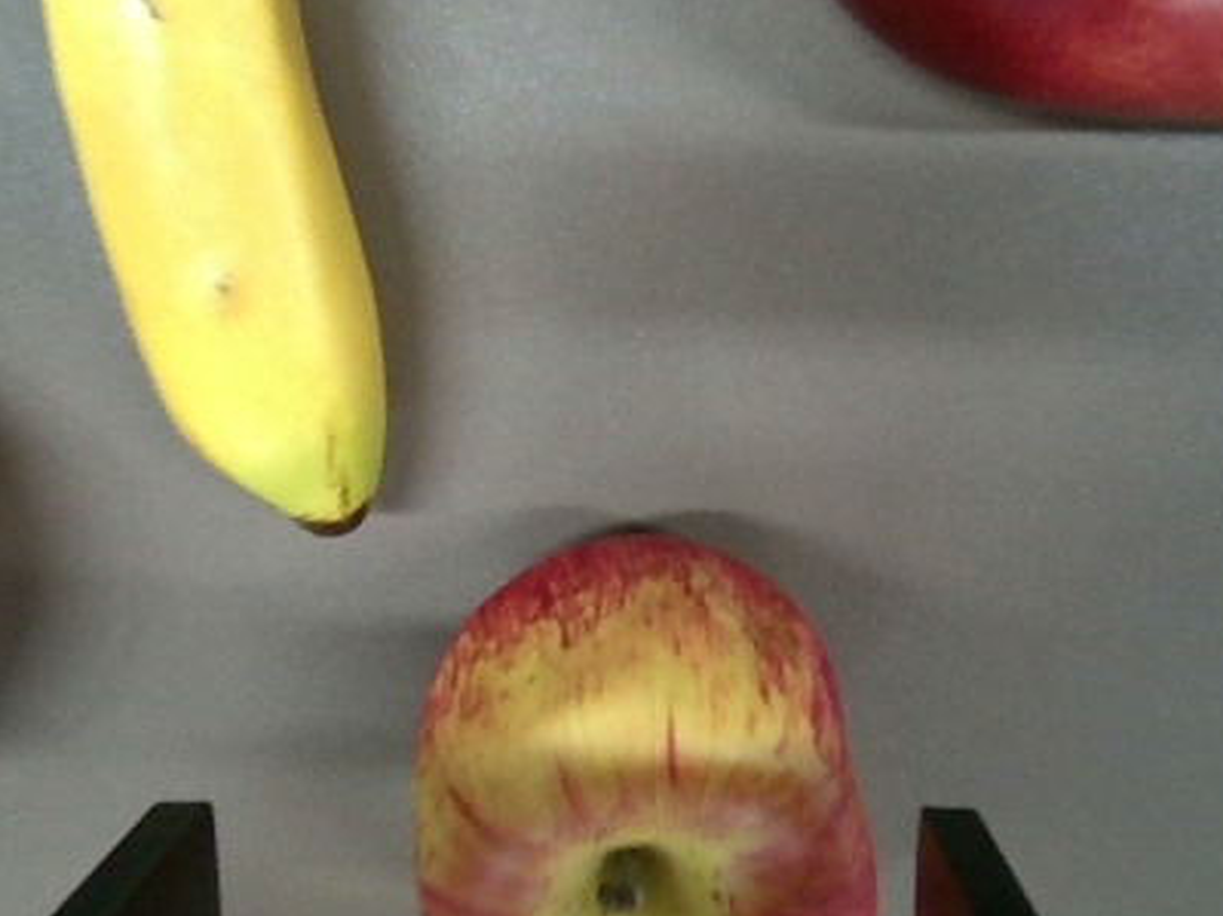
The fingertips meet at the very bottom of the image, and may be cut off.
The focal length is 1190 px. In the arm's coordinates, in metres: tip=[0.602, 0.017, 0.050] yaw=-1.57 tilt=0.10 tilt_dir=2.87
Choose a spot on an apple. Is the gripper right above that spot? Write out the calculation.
Apple: at (642, 837)
Spot straight below the gripper: (566, 872)
Error right in the picture ≈ 0.011 m
Error up in the picture ≈ 0.010 m
Picture right, in the arm's axes = (cos(yaw), sin(yaw)) = (cos(-1.57), sin(-1.57)) = (0.001, -1.000)
Picture up, in the arm's axes = (-sin(yaw), cos(yaw)) = (1.000, 0.001)
Move = error right * picture right + error up * picture up = 0.011 * (0.001, -1.000) + 0.010 * (1.000, 0.001) = (0.010, -0.011) m
New position = tip + move = (0.602, 0.017) + (0.010, -0.011) = (0.612, 0.006) m
Distance to move = sqrt(0.010^2 + (-0.011)^2) = 0.015 m
Lined up (within 0.02 m)? 0.015 < 0.02, so yes
